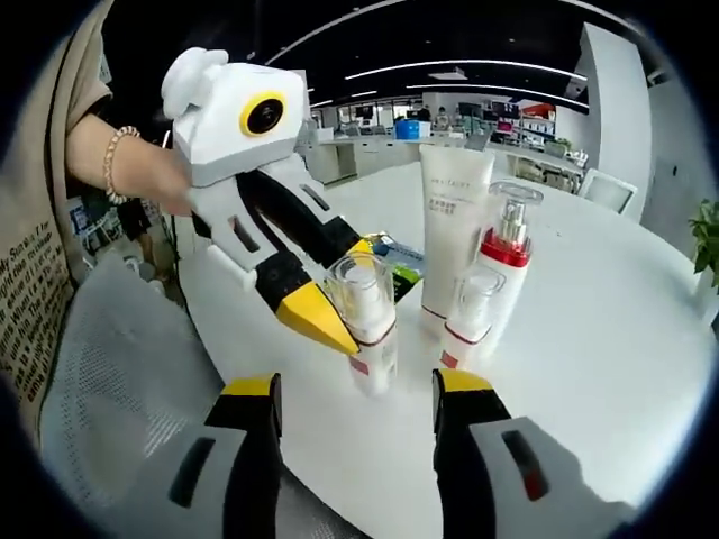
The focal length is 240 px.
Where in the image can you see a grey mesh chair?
(112,371)

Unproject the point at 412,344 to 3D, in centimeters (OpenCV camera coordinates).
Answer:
(5.8, 7.9, 23.4)

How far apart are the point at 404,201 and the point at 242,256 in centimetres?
54.5

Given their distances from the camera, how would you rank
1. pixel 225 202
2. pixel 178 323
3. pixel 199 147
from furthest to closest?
pixel 178 323
pixel 225 202
pixel 199 147

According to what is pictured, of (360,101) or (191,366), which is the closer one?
(191,366)

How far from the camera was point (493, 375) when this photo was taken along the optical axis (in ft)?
0.602

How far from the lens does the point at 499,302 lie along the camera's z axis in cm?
15.3

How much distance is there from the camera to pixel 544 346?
7.58 inches

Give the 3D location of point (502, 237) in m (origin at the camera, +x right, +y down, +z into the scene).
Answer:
(0.099, -0.022, 0.139)

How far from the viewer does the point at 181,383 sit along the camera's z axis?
0.166 metres

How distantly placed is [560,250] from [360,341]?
1.485 ft

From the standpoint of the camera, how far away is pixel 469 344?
136 mm

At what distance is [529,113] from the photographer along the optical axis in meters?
3.206

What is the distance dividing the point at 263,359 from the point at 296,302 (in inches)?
6.42

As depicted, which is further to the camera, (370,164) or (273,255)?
(370,164)

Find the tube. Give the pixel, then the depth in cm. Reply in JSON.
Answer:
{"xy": [449, 213], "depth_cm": 16.8}

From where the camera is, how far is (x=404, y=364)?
0.705 feet

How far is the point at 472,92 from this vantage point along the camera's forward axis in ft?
12.548

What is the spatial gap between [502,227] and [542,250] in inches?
12.68

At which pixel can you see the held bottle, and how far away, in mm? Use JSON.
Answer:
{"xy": [369, 321], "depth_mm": 116}
